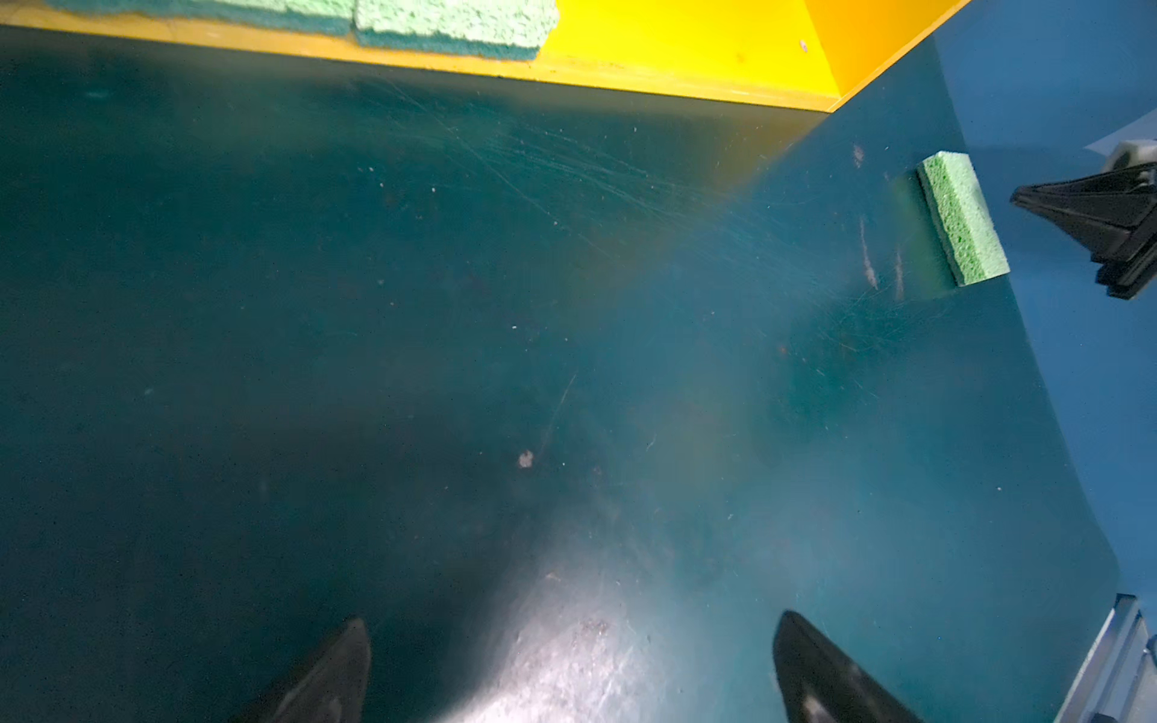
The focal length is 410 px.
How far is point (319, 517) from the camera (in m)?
0.111
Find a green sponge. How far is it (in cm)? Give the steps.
Pixel: (946, 172)
Opposite edges: (938, 153), (984, 279)
Apparent size = √((984 − 938)² + (279 − 153)²) = 134 px
Actual size ≈ 11.0 cm
Depth = focal length × actual size ÷ apparent size = 410 × 11.0 ÷ 134 = 33.7 cm
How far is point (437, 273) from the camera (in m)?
0.140
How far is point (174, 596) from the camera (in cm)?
9.5
